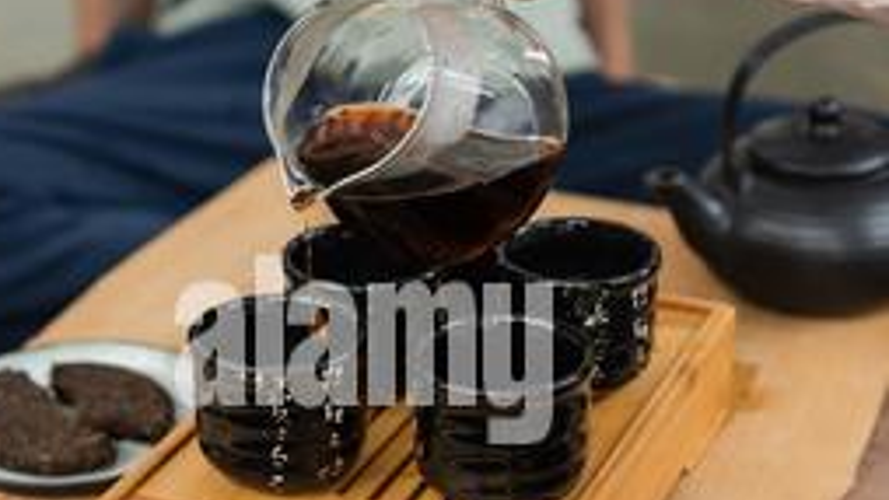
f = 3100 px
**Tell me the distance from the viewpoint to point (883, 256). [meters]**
About 1.4 metres.

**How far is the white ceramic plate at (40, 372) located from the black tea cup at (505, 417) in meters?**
About 0.3 metres.

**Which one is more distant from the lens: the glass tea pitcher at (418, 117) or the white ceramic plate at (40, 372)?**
The white ceramic plate.

